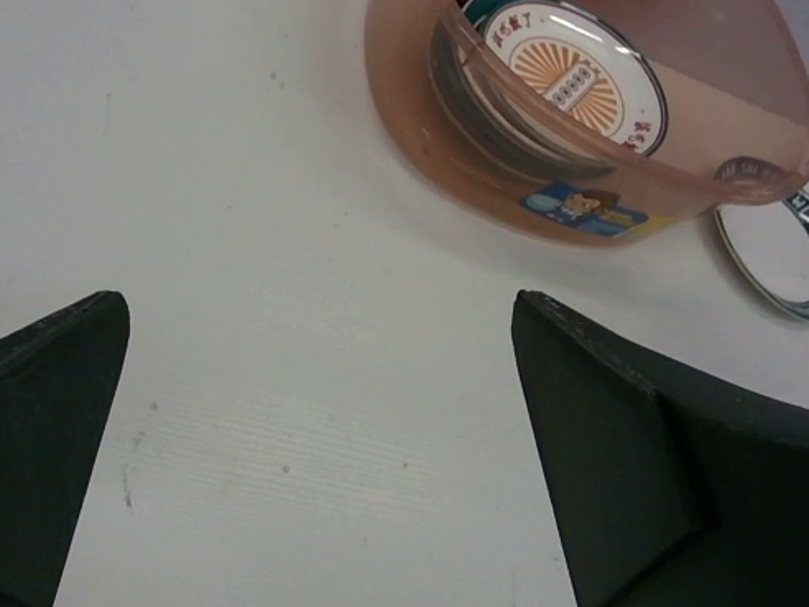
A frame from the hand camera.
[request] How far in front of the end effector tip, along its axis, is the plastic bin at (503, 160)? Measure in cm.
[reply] Approximately 26.3 cm
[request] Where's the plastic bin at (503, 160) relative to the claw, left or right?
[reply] Right
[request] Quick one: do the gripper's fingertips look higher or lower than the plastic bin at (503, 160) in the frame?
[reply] Lower
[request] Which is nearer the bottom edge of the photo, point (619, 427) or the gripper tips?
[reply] Point (619, 427)
